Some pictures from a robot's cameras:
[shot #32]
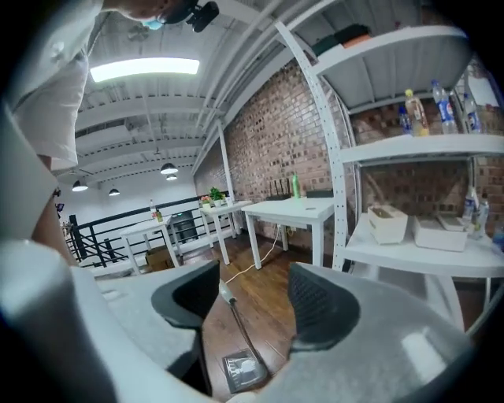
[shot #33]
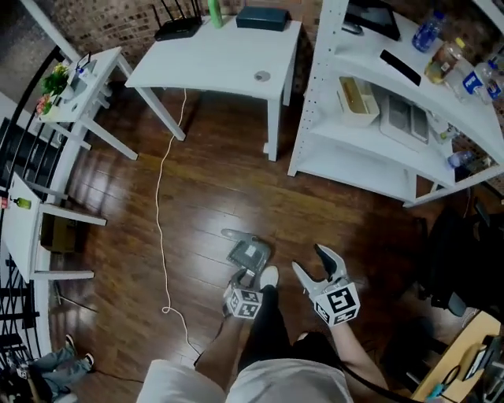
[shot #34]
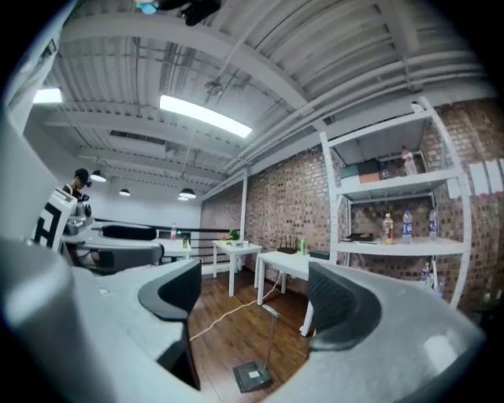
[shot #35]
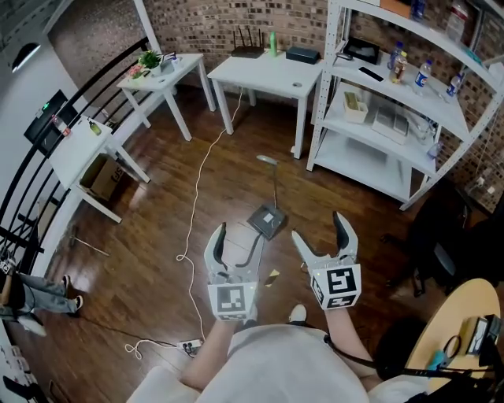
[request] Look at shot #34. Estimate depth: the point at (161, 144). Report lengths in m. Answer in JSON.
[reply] {"estimate_m": 2.04}
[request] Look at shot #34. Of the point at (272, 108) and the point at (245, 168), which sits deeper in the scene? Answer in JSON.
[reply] {"estimate": "point at (245, 168)"}
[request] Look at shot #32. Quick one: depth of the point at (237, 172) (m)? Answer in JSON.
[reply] {"estimate_m": 2.31}
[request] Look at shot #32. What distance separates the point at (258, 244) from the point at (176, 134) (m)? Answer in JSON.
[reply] {"estimate_m": 3.66}
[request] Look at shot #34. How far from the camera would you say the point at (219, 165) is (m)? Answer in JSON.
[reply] {"estimate_m": 3.25}
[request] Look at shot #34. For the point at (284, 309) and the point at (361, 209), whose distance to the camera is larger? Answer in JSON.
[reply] {"estimate": "point at (284, 309)"}
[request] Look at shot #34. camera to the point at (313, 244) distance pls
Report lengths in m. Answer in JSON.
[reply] {"estimate_m": 1.47}
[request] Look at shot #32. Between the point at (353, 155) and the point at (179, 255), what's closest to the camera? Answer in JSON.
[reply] {"estimate": "point at (353, 155)"}
